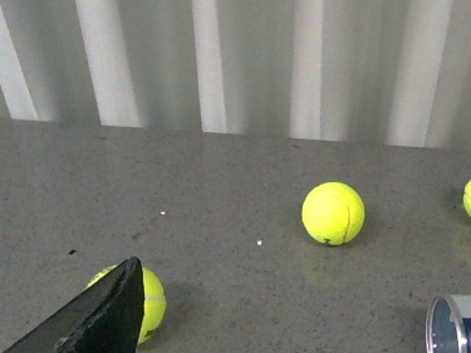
<question>Sweeping your eyes across from the right edge, would the ball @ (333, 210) be seen after or before the midpoint?</question>
<answer>before</answer>
<question>Which direction of camera yaw, left or right, would bring the ball closer to the middle of the image?</question>
<answer>right</answer>
